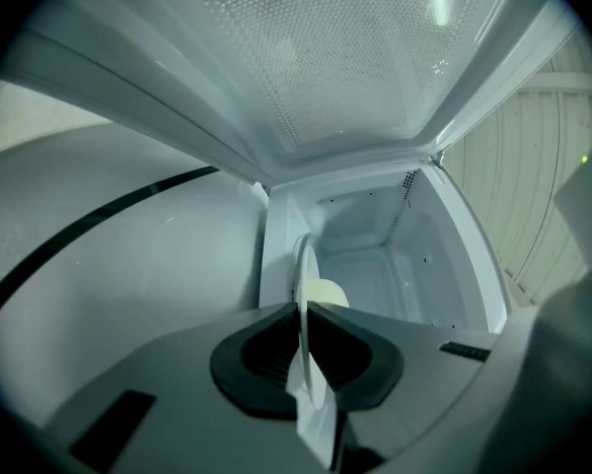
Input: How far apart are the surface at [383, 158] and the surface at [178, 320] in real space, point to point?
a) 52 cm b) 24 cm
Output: b
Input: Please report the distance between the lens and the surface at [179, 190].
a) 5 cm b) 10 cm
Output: b
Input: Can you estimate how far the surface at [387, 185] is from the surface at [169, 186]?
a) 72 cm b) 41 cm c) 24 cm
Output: c
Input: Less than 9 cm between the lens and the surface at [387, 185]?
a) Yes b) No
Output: b
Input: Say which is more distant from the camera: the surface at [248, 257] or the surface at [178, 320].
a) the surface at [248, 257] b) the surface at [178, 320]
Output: a
